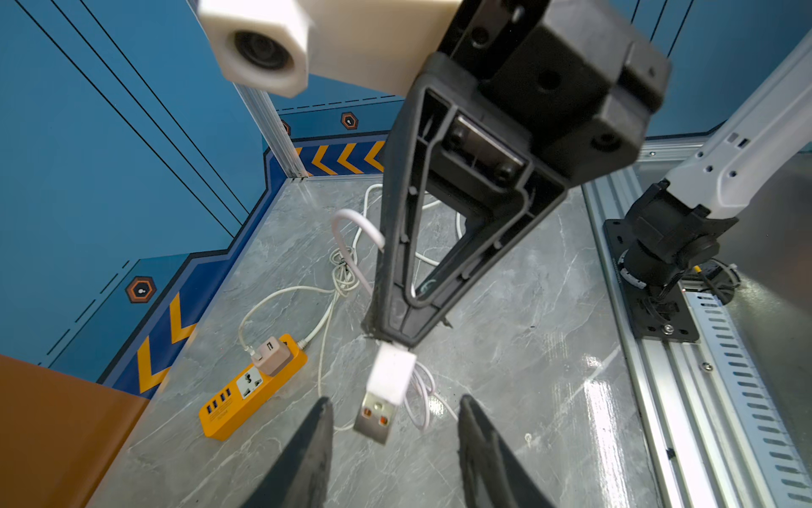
Look at the USB plug at (389, 374). Is the pinkish adapter at (270, 354) farther from the camera than that, or closer?

farther

Does steering the gripper right carry it away from the pinkish adapter at (270, 354)?

yes

